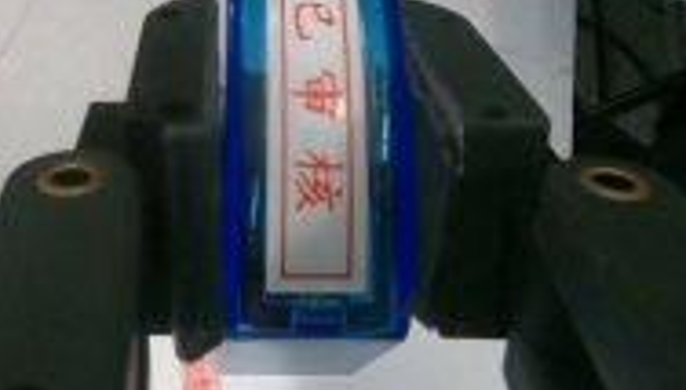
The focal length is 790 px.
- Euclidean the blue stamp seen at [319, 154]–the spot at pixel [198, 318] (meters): 0.022
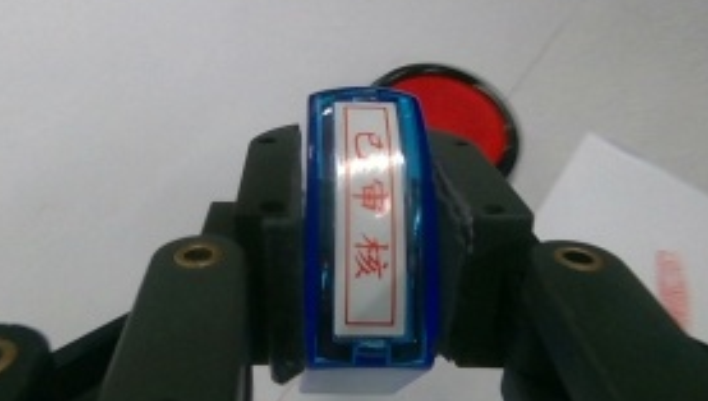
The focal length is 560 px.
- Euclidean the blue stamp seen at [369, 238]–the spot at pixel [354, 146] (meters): 0.015
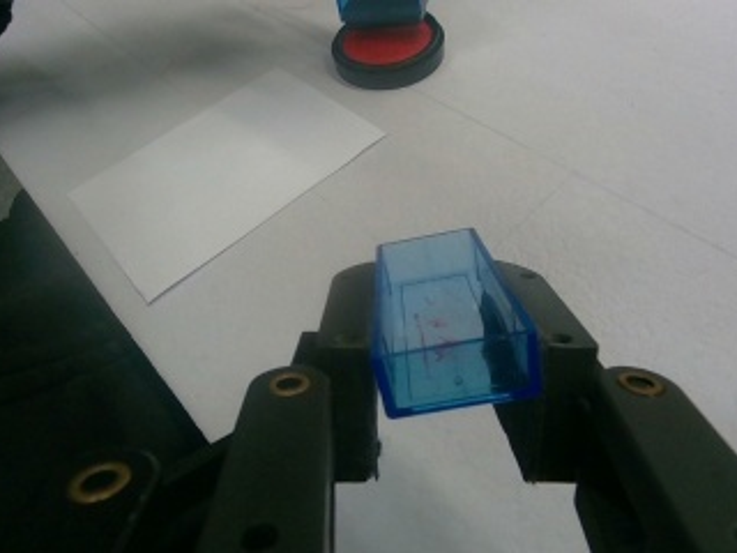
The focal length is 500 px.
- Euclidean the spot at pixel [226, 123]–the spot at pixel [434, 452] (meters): 0.224
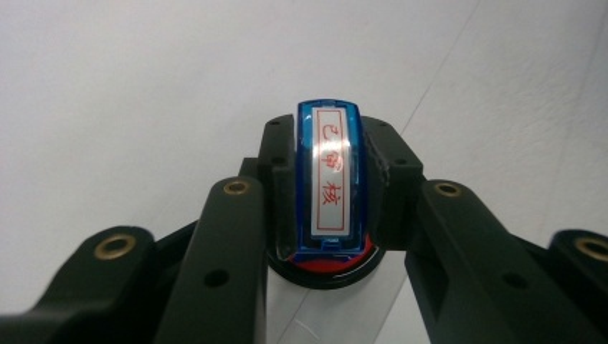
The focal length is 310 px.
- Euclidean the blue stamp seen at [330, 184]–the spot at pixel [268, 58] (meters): 0.132
